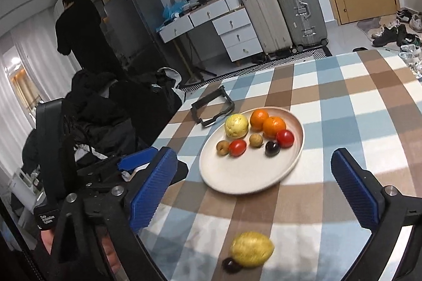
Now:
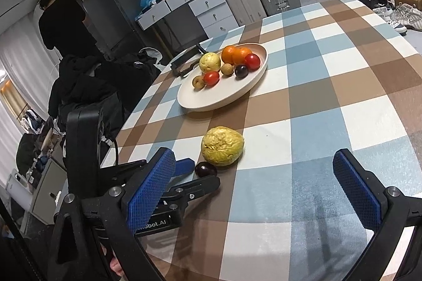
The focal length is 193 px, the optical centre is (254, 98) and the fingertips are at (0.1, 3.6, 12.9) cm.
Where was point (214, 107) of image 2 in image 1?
[240, 193]
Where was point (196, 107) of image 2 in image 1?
[220, 189]
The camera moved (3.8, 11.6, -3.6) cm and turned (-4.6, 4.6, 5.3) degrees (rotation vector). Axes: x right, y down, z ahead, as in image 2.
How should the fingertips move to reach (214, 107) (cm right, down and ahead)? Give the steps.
In image 1: (240, 193)
Lens distortion: too large to triangulate
Estimated depth ≈ 32.8 cm
Right of the camera ≈ -7.0 cm
Down from the camera ≈ 1.7 cm
Offset = (right, down, depth) − fingertips = (-7.0, 1.7, 32.8) − (0.1, 3.6, 12.9) = (-7.1, -1.9, 19.9) cm
Is that point where the fingertips would close? no
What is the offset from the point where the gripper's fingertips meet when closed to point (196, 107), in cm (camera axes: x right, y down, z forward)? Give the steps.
In image 1: (220, 189)
Lens distortion: too large to triangulate
Estimated depth ≈ 33.6 cm
Right of the camera ≈ -10.5 cm
Down from the camera ≈ 1.6 cm
Offset = (right, down, depth) − fingertips = (-10.5, 1.6, 33.6) − (0.1, 3.6, 12.9) = (-10.6, -2.0, 20.7) cm
Is that point where the fingertips would close? no
